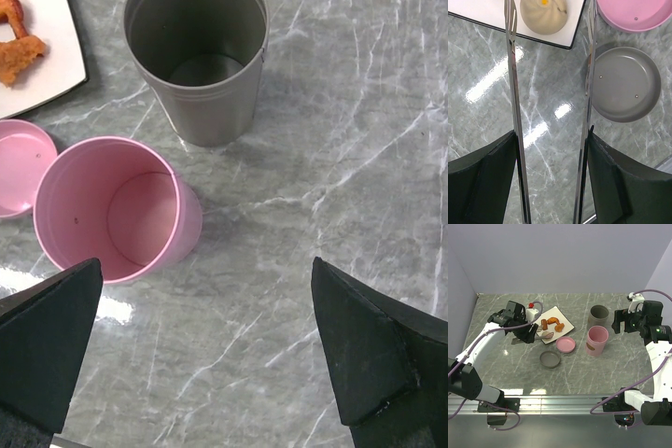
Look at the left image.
The camera is separated from the grey cup at [196, 65] by 403 millimetres.
The pink cup at [112, 209] appears at a camera distance of 405 millimetres.
The estimated depth of the spot at [381, 336] from the camera is 85 millimetres.
From the viewpoint of this photo, the spot at [152, 272] is 406 millimetres away.
Of the spot at [346, 373] and the spot at [366, 29], the more remote from the camera is the spot at [366, 29].
The vector from the spot at [65, 196] to the spot at [381, 336] has a length of 271 millimetres.
Between the spot at [65, 196] and the spot at [15, 79], the one that comes first in depth is the spot at [65, 196].
The spot at [301, 81] appears at a camera distance of 410 millimetres.
